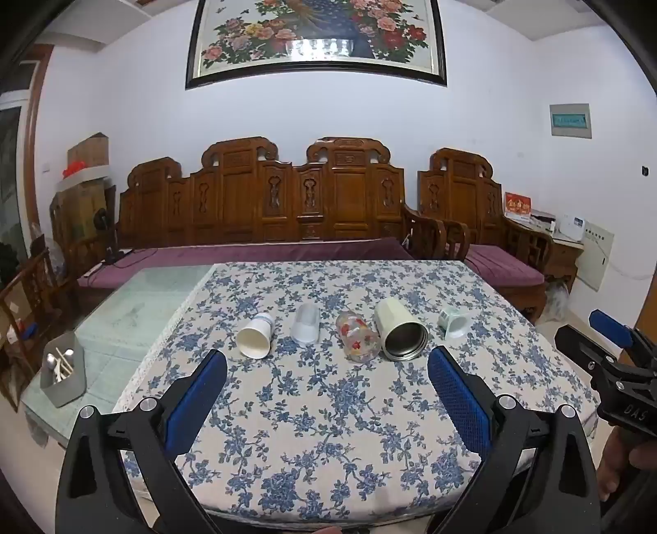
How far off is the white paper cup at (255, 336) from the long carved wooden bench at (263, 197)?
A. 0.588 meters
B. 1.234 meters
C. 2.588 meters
B
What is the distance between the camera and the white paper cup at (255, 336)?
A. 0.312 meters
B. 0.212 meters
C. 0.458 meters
C
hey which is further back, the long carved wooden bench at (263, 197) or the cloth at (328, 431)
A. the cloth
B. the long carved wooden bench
B
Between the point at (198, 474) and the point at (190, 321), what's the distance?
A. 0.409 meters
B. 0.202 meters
A
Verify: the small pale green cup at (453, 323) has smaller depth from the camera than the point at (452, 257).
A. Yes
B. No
A
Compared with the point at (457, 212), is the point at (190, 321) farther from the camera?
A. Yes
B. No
B
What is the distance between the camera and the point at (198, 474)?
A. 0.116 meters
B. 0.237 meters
B
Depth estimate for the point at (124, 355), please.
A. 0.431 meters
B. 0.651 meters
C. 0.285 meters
A
